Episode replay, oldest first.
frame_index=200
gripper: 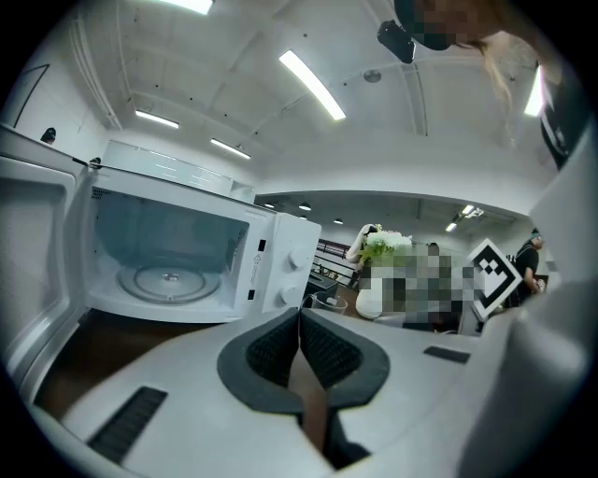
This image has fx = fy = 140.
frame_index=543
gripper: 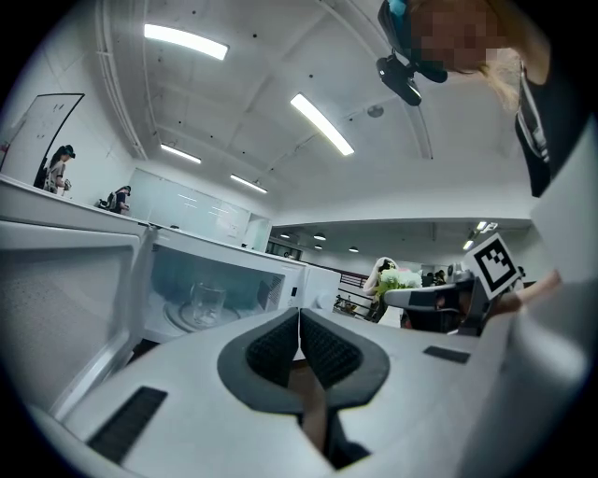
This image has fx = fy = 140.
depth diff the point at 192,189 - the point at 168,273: 3.61 m
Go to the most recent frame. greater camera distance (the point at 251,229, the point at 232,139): the point at 251,229
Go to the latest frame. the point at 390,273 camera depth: 0.47 m
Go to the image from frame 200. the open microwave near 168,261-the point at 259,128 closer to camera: the open microwave near 168,261
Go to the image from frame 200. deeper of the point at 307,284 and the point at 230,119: the point at 230,119
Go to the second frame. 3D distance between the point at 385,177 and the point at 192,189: 5.61 m
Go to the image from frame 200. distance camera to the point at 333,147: 3.19 m
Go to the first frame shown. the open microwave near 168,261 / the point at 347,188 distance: 3.19 m
